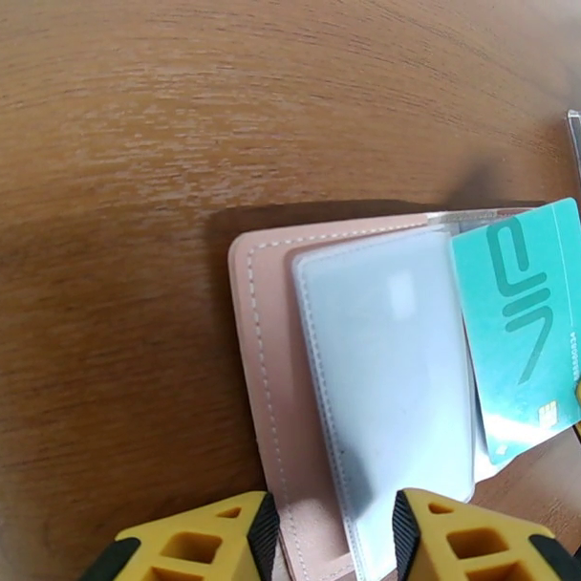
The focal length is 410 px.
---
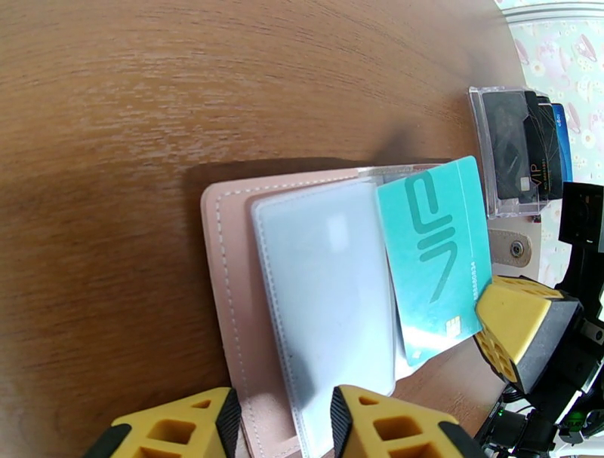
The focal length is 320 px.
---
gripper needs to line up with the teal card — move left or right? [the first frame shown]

right

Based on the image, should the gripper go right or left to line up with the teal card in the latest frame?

right

